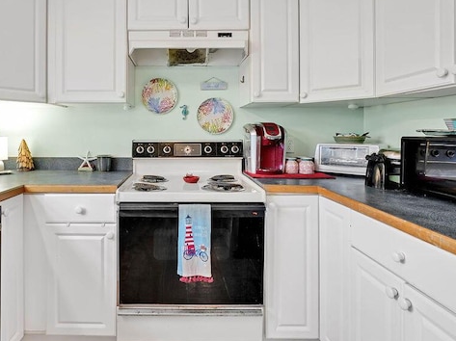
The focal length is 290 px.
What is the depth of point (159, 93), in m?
2.17
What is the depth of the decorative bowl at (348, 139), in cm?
194.3
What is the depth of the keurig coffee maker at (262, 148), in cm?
186.6
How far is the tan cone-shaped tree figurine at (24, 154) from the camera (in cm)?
208.0
